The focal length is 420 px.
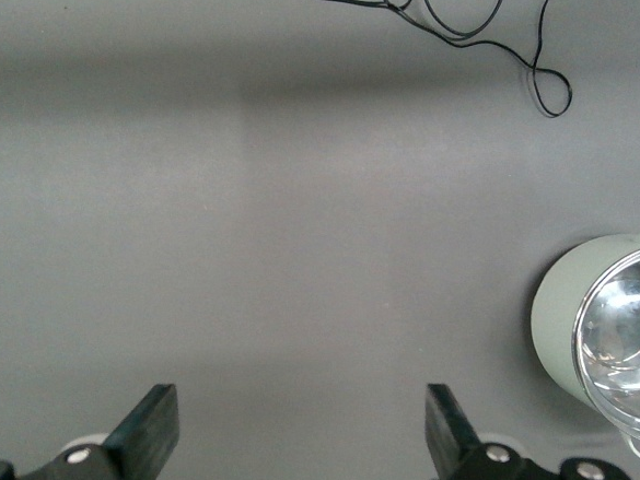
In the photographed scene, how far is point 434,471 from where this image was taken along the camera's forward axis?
645 mm

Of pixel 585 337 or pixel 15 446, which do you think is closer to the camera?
pixel 585 337

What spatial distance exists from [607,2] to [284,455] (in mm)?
819

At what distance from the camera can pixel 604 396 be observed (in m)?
0.517

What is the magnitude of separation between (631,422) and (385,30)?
1.978 feet

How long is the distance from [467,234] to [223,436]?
0.488 m

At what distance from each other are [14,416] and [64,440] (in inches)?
3.45

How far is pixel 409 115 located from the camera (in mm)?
619

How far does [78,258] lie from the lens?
2.129ft

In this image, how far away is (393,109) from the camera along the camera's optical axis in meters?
0.620

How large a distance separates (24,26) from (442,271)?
721 mm

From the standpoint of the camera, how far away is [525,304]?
2.058ft

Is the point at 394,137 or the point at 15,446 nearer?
the point at 394,137

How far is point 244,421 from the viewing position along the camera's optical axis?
652 millimetres

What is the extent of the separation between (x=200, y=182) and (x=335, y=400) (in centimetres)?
39.1

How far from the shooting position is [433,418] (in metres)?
0.134

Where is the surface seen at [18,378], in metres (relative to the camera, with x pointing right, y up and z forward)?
(-0.480, -0.221, 0.662)

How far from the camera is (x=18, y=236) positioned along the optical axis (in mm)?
651

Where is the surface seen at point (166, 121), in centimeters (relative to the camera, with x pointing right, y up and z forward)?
(-22.8, 17.6, 63.2)

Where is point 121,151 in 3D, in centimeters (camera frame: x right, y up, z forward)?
(-29.8, 13.3, 63.8)

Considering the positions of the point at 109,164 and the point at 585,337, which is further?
the point at 109,164
